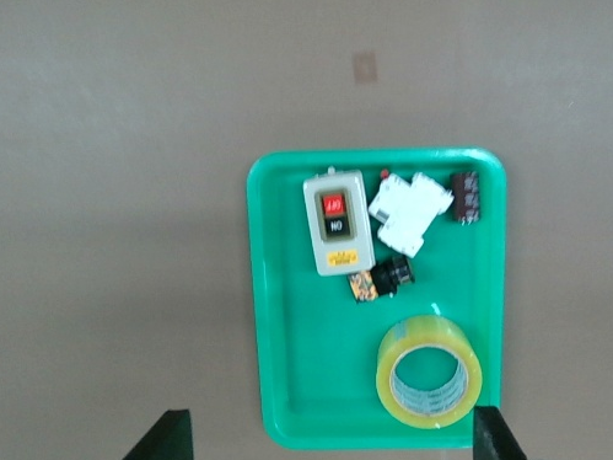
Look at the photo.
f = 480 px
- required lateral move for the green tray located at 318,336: Left
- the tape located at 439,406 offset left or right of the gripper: Right by 3.5 inches
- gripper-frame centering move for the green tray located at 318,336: Left by 1.7 inches, down by 3.3 inches
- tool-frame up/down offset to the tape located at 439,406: Down by 6.0 inches
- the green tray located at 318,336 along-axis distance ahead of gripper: 14.6 inches
